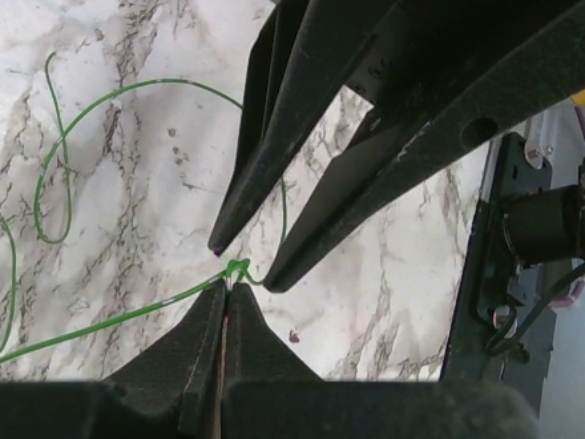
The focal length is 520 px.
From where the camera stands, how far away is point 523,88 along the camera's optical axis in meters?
0.128

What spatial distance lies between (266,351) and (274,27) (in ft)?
0.408

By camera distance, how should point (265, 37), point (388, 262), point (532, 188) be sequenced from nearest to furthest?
1. point (265, 37)
2. point (388, 262)
3. point (532, 188)

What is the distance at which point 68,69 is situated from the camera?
0.972 ft

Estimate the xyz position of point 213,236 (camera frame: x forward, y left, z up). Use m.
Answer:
(0.167, 0.026, -0.005)

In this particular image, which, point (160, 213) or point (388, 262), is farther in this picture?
point (388, 262)

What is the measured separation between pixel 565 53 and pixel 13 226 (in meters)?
0.255

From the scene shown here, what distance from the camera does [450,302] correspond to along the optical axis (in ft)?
1.455

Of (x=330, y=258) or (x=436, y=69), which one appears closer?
(x=436, y=69)

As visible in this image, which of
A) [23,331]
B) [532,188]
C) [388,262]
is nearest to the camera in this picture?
[23,331]

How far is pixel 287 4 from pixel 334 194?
0.061 m

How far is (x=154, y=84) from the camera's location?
32.6 centimetres

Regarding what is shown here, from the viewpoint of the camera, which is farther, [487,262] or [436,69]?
[487,262]

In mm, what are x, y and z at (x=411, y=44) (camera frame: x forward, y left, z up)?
(160, -35, 52)

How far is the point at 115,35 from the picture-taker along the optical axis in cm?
31.7

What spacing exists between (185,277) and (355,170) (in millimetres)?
178

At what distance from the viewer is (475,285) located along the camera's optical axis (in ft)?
1.515

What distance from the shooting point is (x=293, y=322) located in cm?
35.0

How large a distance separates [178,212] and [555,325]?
0.392 m

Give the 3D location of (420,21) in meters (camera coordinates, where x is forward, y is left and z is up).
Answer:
(0.151, -0.036, 0.056)

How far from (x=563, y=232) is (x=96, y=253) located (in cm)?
36.6

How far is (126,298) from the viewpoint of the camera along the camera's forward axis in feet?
0.951

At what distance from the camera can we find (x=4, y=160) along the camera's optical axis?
267mm
